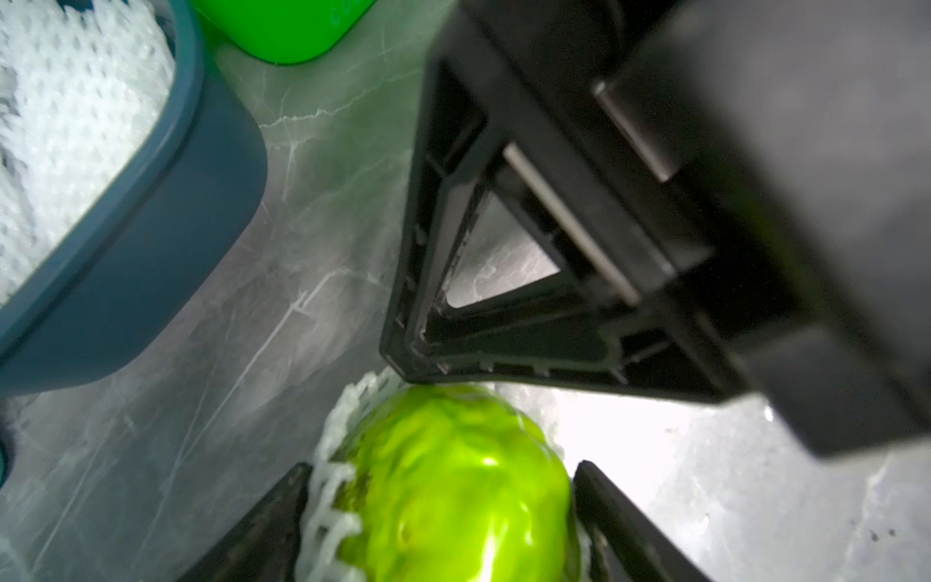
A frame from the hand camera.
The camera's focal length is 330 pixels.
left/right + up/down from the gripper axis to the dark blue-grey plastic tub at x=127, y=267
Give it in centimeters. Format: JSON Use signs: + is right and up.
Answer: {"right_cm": -11.0, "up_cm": 4.5}
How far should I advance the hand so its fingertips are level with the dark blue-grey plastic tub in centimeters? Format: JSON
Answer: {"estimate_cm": 4.1}
